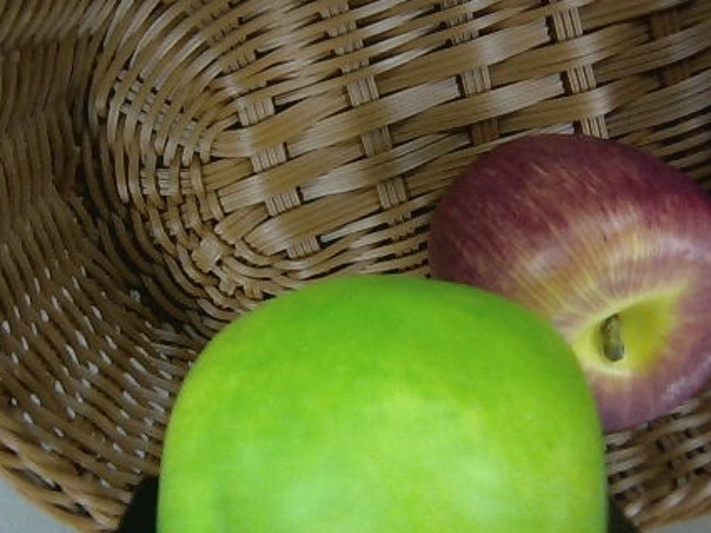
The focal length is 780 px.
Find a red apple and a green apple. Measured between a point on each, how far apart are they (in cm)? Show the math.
Red apple: at (576, 226), depth ≈ 19.1 cm
Green apple: at (384, 448), depth ≈ 10.8 cm
Offset in the image plane ≈ 6.4 cm
Depth offset = 19.1 − 10.8 = 8.3 cm
Total distance = √(offset in the image plane² + depth offset²) = √(6.4² + 8.3²) = 10.5 cm
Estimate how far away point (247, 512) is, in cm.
10.9
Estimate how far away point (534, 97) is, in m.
0.24
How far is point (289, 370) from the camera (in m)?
0.12
